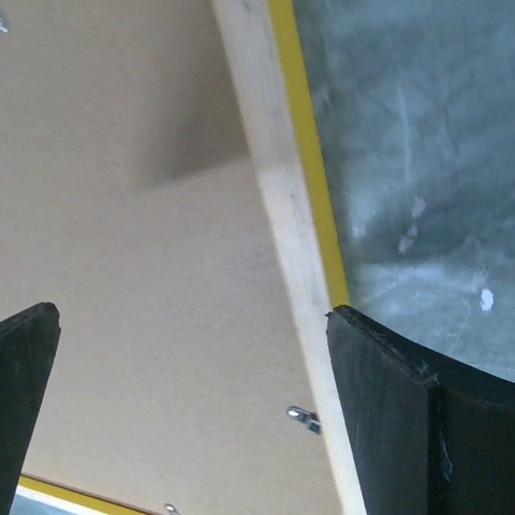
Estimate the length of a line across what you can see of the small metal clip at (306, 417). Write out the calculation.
Actual span ≈ 1.6 cm
Edges: (289, 406), (320, 427)
Span in pixels = √((320 - 289)² + (427 - 406)²) = 37 px
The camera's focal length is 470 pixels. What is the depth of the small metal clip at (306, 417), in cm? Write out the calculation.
Depth = focal length · actual span / span in pixels = 470 · 1.6 / 37 = 20.3 cm
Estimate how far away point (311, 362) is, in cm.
18.8
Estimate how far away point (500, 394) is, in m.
0.075
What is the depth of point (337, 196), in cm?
15.6
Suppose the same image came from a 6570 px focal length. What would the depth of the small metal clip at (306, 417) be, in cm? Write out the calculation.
Depth = focal length · actual span / span in pixels = 6570 · 1.6 / 37 = 284.1 cm
